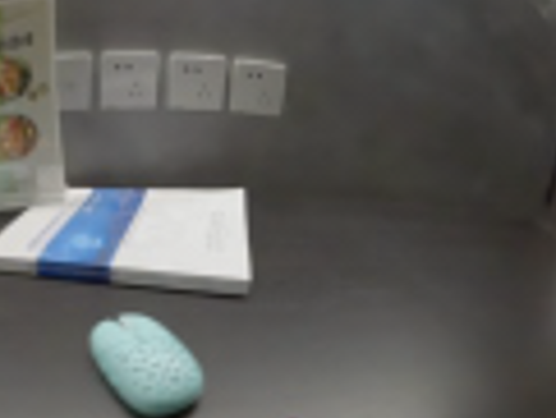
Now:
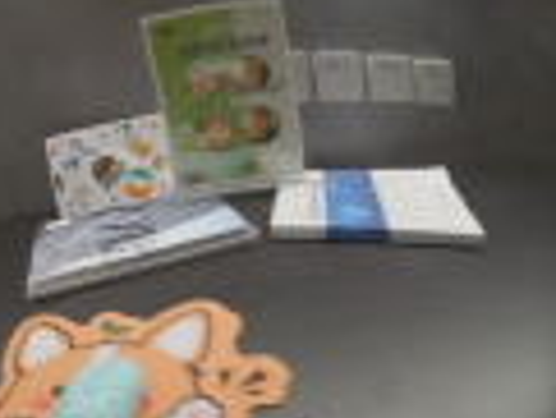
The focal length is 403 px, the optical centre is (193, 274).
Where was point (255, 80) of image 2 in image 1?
[14, 86]
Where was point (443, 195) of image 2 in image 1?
[223, 224]
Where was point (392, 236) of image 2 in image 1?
[115, 275]
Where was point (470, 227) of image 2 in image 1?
[237, 268]
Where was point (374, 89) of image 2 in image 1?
[171, 95]
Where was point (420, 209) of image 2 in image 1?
[176, 241]
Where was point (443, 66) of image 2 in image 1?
[273, 70]
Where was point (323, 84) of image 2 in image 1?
[108, 89]
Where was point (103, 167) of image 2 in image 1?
out of view
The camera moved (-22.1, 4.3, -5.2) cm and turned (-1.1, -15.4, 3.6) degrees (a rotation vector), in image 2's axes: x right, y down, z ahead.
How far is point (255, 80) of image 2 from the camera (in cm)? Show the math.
Same point in image 1: (14, 86)
Lens distortion: too large to triangulate
Depth by eye ~ 55.7 cm
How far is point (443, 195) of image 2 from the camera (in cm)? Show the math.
Same point in image 1: (223, 224)
Lens distortion: too large to triangulate
Depth by eye ~ 52.6 cm
